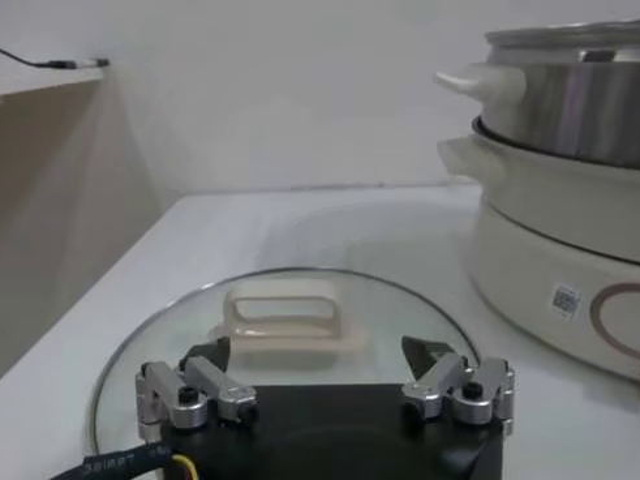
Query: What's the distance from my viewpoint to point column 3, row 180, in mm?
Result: About 711 mm.
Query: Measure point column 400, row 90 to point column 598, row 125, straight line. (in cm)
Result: About 41.3 cm.
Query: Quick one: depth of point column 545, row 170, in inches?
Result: About 11.4 in.
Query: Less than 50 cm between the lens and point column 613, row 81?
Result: Yes.
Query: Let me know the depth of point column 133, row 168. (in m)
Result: About 0.697 m.
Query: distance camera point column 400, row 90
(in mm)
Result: About 635 mm.
